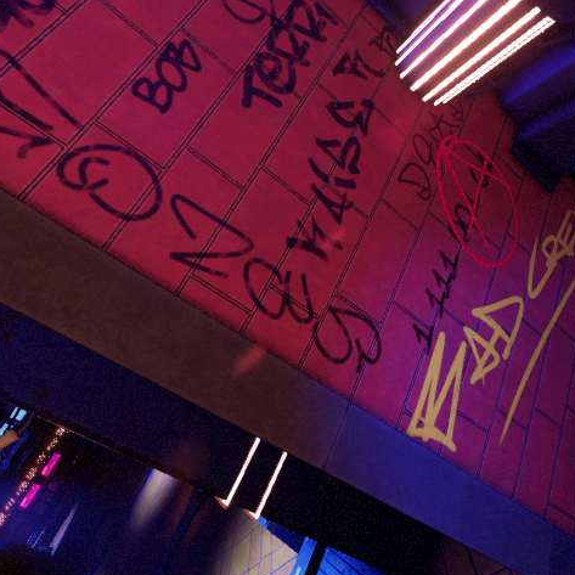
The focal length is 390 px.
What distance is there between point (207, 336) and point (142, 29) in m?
2.15

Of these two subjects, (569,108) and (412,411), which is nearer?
(412,411)

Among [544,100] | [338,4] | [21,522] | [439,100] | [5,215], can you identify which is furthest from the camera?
[21,522]

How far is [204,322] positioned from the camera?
2.40 m

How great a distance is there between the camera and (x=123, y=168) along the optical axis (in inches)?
98.7

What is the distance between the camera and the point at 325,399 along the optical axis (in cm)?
267

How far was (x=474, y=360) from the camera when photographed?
11.7 feet

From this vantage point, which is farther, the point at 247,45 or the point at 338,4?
the point at 338,4

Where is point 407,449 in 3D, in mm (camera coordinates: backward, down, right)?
(-2895, 1220, 910)

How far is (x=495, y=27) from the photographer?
9.97ft

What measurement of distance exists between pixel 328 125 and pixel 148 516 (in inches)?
739

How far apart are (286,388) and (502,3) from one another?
3.24 metres

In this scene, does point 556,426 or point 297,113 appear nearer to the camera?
point 297,113

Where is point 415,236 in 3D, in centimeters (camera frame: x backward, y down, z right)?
(-350, -46, 116)

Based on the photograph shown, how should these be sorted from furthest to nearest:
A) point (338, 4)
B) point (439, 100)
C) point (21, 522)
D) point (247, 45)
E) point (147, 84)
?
point (21, 522) → point (439, 100) → point (338, 4) → point (247, 45) → point (147, 84)

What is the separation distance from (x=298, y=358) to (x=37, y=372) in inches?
111

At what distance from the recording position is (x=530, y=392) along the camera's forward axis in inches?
151

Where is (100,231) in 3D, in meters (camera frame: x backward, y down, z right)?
(-2.39, -0.34, -1.13)

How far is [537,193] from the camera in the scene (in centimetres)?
443

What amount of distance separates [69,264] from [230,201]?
112cm

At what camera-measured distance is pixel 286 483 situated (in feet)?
15.8

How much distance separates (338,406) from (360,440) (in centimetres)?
30

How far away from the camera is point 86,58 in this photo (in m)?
2.52
